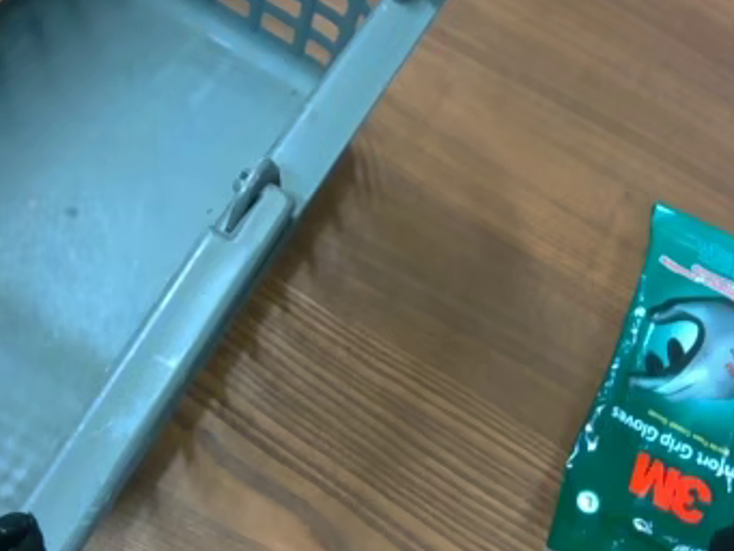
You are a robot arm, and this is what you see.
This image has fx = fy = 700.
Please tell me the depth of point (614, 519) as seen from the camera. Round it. 44cm
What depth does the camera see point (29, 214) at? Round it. 43cm
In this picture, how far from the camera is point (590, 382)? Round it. 49cm
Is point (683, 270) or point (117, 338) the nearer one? Point (117, 338)
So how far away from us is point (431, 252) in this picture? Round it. 50cm
